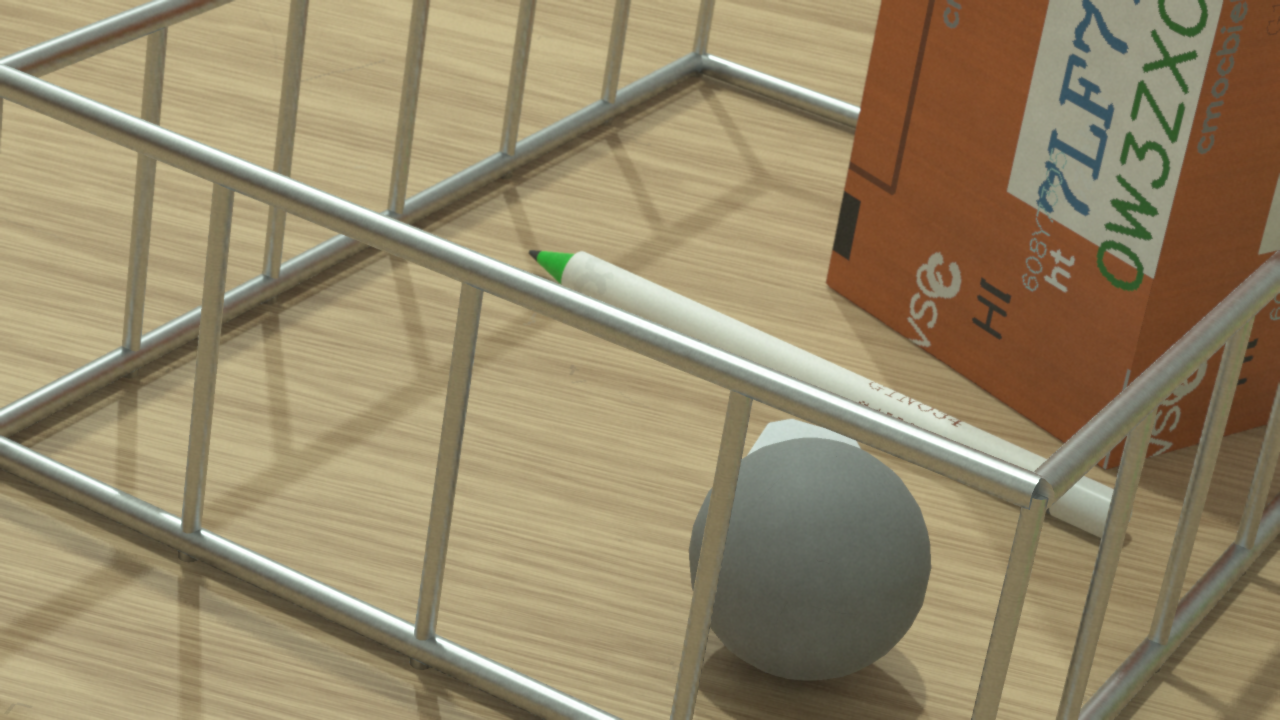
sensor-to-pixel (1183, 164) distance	0.611 m.
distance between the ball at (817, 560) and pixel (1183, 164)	0.134 m.
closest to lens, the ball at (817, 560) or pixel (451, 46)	The ball at (817, 560).
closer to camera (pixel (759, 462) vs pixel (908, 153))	Pixel (759, 462).
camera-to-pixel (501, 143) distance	0.725 m.
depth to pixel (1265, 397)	0.666 m.
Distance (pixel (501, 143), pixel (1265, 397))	0.186 m.
